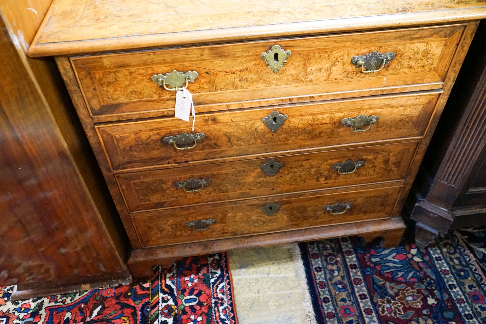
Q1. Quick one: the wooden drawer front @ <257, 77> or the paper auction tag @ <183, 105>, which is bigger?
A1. Looks like the wooden drawer front.

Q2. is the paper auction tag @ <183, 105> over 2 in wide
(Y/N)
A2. N

